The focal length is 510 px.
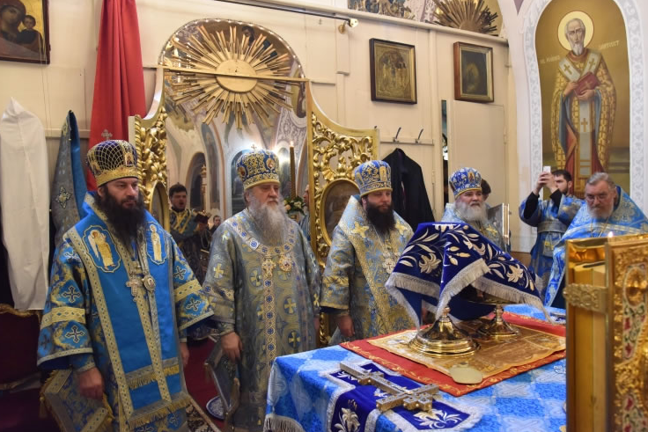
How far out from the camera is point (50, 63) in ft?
13.3

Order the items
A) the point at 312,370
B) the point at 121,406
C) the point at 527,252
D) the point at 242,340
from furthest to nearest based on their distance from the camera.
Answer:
the point at 527,252 → the point at 242,340 → the point at 121,406 → the point at 312,370

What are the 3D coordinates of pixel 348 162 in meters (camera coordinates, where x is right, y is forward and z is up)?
(0.25, 5.16, 0.55)

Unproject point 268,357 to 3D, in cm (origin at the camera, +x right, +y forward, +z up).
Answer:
(-33, 305, -85)

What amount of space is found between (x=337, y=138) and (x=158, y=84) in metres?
1.61

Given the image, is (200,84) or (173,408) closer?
(173,408)

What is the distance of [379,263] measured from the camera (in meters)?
3.25

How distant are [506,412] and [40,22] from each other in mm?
4283

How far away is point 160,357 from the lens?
2587 mm

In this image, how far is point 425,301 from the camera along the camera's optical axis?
6.33 feet

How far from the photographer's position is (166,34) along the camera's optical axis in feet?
14.7

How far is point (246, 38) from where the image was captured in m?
4.70

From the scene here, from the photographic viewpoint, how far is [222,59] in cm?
452

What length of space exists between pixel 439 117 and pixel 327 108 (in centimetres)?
154

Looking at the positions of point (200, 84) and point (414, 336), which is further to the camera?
point (200, 84)

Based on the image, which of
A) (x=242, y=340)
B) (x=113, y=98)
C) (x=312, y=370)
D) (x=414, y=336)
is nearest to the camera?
(x=312, y=370)

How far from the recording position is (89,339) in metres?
2.40

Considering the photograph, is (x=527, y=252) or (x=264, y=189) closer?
(x=264, y=189)

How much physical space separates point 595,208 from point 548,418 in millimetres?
2694

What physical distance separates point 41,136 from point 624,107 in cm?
483

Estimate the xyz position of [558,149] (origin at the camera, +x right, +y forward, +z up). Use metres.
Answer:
(2.55, 5.45, 0.73)

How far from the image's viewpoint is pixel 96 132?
156 inches

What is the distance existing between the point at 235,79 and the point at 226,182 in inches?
37.4
